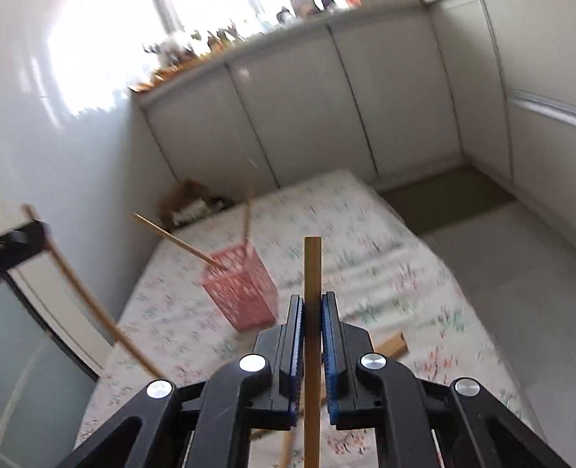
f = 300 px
> What depth does the camera see pixel (131,282) at? Measure in centimeters.
78.6
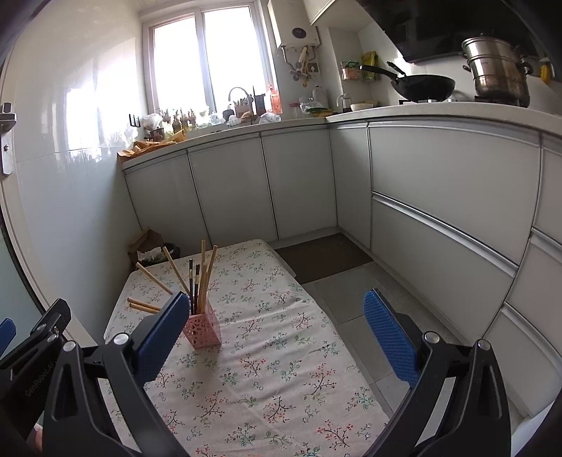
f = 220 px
> What depth does the camera see pixel (226,203) at? Measure in centimeters.
115.1
